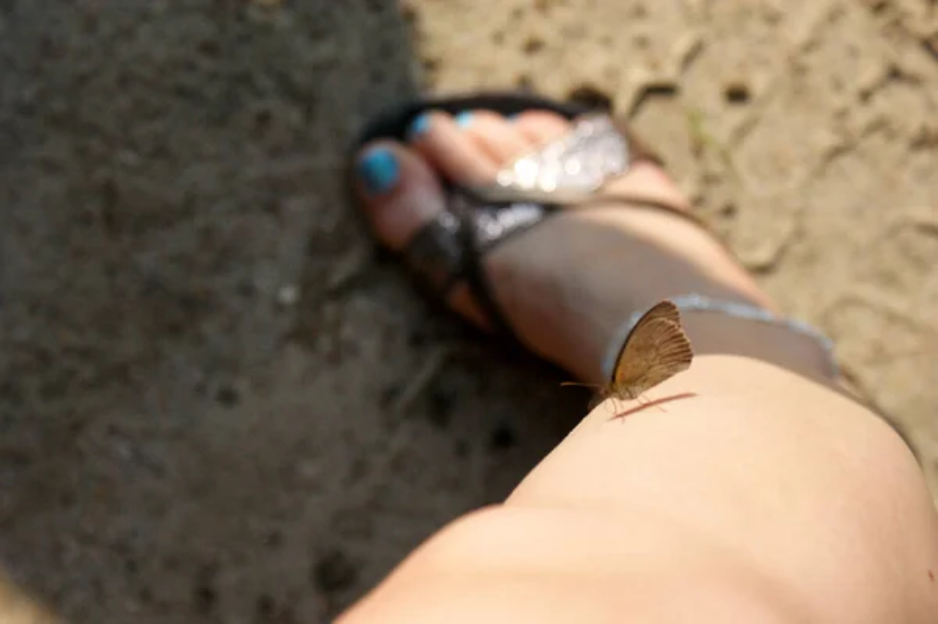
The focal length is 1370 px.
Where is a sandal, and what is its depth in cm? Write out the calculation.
Position in the image: (532, 200)
Edges: (358, 149), (827, 341)
Size in pixels = sqrt((827 - 358)^2 + (341 - 149)^2) = 507 px
Actual size ≈ 16.9 cm
Depth = focal length * actual size / size in pixels = 1370 * 16.9 / 507 = 45.7 cm
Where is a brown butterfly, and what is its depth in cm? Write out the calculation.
Position in the image: (649, 354)
Edges: (594, 405), (679, 313)
Size in pixels = sqrt((679 - 594)^2 + (405 - 313)^2) = 125 px
Actual size ≈ 2.7 cm
Depth = focal length * actual size / size in pixels = 1370 * 2.7 / 125 = 29.6 cm
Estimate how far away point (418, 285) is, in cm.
44.3
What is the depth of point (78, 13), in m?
0.45
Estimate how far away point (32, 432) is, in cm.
41.8
